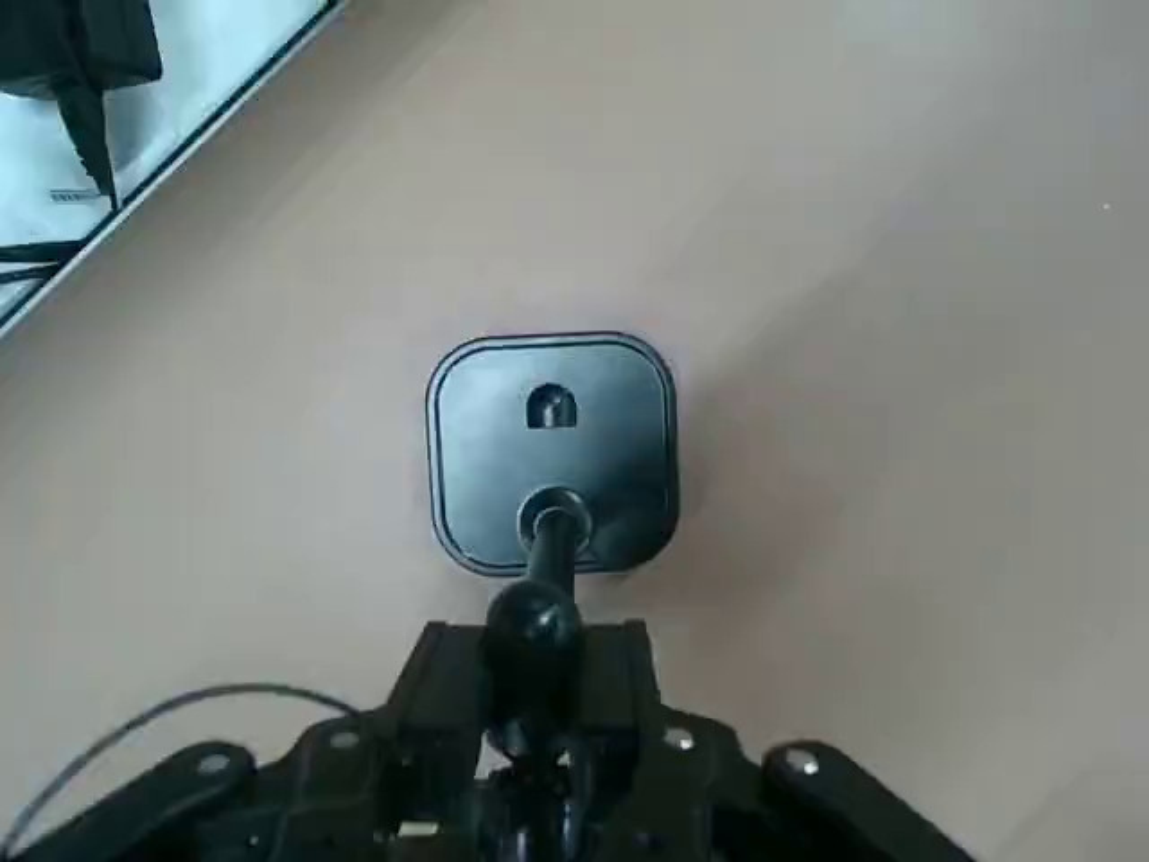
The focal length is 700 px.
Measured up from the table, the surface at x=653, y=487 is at 1.7 centimeters.
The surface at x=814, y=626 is 0.0 centimeters above the table.
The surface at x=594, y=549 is 1.7 centimeters above the table.
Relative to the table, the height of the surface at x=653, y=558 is 1.5 centimeters.
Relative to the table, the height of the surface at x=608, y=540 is 1.7 centimeters.
